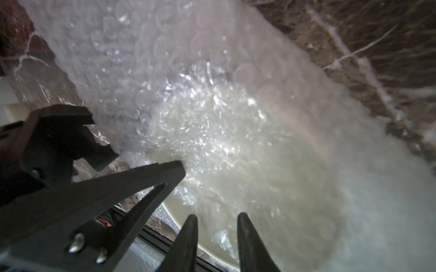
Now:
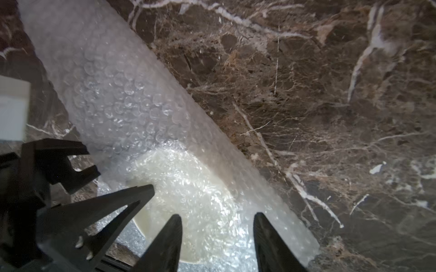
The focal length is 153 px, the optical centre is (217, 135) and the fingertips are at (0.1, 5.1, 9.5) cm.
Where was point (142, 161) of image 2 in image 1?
[158, 116]
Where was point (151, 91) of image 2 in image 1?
out of view
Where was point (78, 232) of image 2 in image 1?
[69, 230]
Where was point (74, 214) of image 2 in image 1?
[55, 205]
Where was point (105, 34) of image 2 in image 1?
out of view
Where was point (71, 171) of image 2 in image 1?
[91, 142]
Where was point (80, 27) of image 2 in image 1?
out of view
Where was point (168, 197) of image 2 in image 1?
[205, 178]
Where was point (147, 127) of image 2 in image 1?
[154, 48]
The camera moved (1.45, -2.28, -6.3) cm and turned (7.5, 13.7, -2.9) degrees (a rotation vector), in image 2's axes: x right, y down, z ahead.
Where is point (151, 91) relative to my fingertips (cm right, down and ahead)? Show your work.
Match in image 1: out of view, so can't triangulate
Depth by eye: about 12.9 cm
Right of the camera: about -5.6 cm
Down from the camera: about -3.5 cm
Offset = (right, down, depth) - fingertips = (-5.6, -3.5, 12.9) - (0.1, 5.1, 9.5) = (-5.7, -8.6, 3.4) cm
If I closed now, would that point be between the fingertips? no
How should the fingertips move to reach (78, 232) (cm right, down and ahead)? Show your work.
Match in image 1: (69, 230)
Lens distortion: small
With the camera's turn undone = (69, 230) rotated by (-7.5, -13.7, 2.9) degrees = (-64, 293)
Shift in x = -64 - 78 = -142 px
Pixels from centre = -64 - 217 = -281 px
Depth = (focal length * move right - pixels from centre * move ahead) / shift = (153 * 1.45 - (-281) * (-6.3)) / (-142) = (221.85 - 1770.3) / (-142) = -1548.45 / (-142) = 10.9 cm
Right of the camera: about -9.9 cm
Down from the camera: about 6.5 cm
Offset = (right, down, depth) - fingertips = (-9.9, 6.5, 10.9) - (0.1, 5.1, 9.5) = (-10.0, 1.4, 1.4) cm
If I closed now, would that point be between the fingertips? no
